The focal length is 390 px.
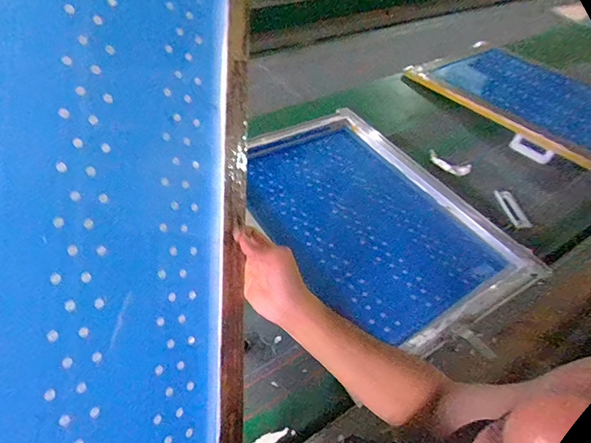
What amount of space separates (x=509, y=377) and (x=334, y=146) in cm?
72.6

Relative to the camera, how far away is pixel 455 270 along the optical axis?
83.8cm

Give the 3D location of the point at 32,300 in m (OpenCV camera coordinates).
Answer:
(-0.258, 0.077, 0.380)

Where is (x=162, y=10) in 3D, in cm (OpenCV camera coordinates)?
(-16.9, -26.8, 49.4)

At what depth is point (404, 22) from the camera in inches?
58.49

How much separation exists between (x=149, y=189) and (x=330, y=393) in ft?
1.52

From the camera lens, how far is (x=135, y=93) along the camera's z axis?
46.2 cm

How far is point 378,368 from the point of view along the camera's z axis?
0.49 meters

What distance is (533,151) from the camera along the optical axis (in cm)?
111.3

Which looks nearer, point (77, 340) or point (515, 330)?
point (77, 340)

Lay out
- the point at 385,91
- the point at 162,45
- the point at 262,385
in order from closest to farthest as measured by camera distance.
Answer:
the point at 162,45 < the point at 262,385 < the point at 385,91

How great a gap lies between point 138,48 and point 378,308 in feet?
1.99

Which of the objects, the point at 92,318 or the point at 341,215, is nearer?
the point at 92,318

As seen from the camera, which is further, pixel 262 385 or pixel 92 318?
pixel 262 385

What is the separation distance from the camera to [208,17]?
21.08 inches

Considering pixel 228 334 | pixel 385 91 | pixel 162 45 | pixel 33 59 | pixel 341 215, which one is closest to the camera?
pixel 33 59

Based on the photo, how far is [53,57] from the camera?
1.327ft

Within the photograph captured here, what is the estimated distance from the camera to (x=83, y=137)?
1.373 ft

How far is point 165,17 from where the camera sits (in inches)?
19.50

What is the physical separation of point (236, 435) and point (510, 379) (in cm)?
46.1

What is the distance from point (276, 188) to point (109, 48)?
58.2cm

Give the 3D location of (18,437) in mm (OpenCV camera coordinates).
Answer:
(-262, 204, 367)

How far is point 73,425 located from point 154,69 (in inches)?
16.04
